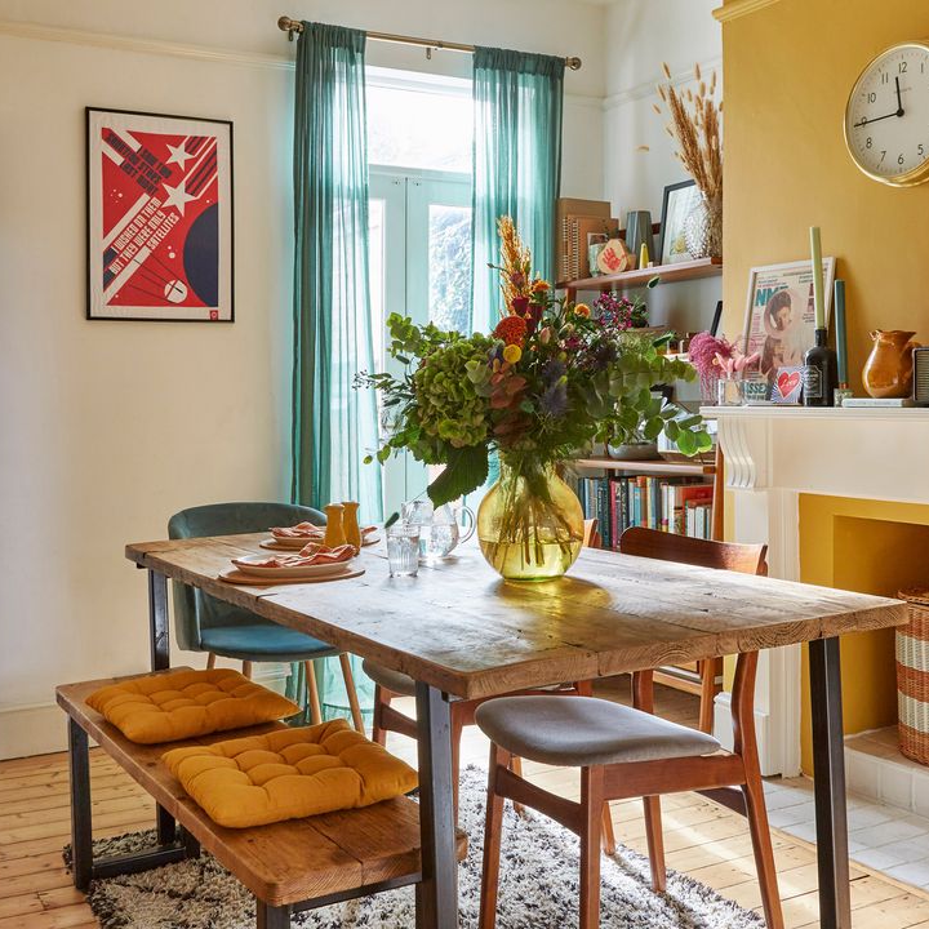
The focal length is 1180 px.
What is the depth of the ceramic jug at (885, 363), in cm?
322.1
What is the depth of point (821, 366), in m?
3.467
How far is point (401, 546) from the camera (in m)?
2.561
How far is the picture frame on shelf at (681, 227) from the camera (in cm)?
467.2
